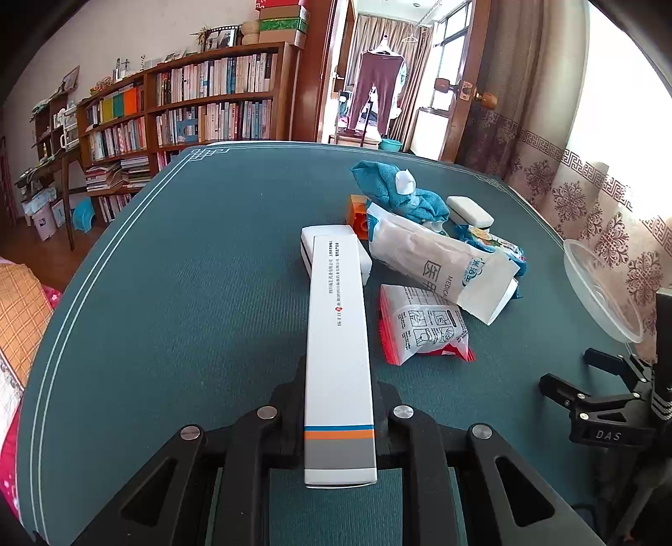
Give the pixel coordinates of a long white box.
x=338, y=328

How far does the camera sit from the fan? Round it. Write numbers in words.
No fan in view.

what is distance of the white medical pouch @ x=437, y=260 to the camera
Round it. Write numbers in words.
Seven inches.

